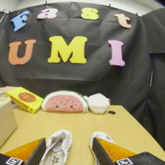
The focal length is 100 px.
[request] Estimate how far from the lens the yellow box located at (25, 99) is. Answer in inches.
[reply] about 23.8 in
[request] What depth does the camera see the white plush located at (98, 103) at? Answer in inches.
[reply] about 23.4 in
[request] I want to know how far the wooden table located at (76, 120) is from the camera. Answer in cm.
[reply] about 52.0 cm
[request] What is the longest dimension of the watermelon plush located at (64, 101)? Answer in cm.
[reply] about 27.3 cm
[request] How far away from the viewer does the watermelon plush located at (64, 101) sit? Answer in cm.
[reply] about 59.7 cm
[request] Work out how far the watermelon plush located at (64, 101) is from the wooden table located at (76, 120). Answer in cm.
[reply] about 15.5 cm
